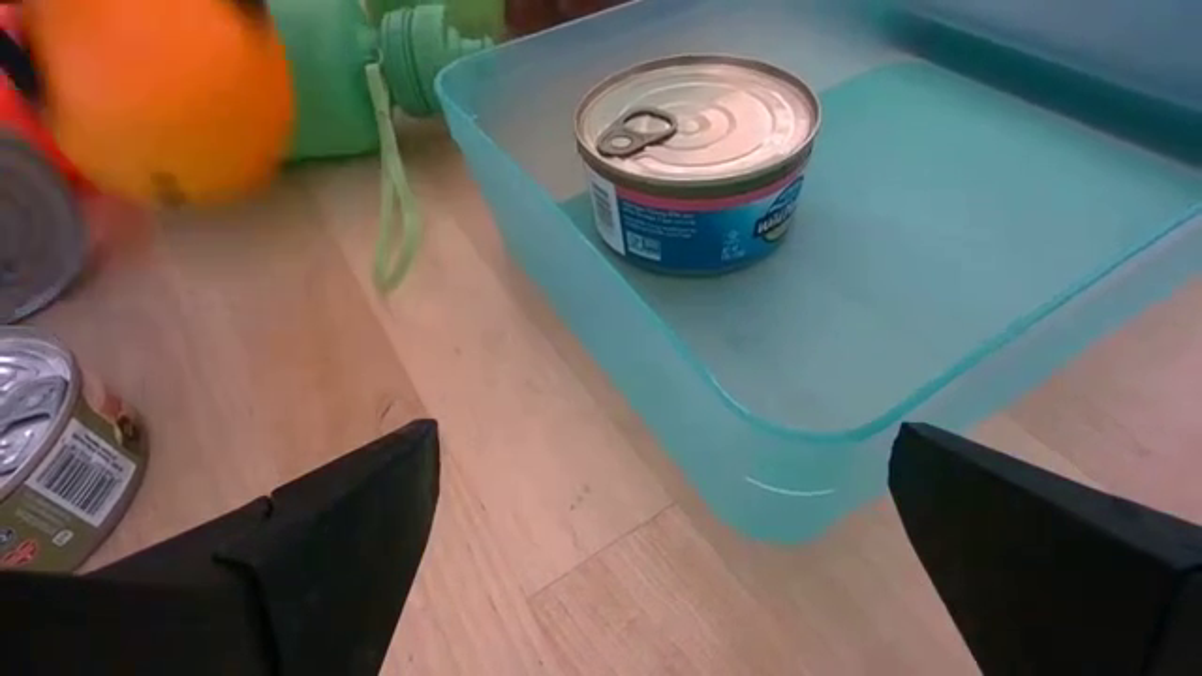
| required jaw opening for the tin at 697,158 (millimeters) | 74 |
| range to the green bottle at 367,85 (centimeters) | 26.3 |
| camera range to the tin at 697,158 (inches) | 7.9 |
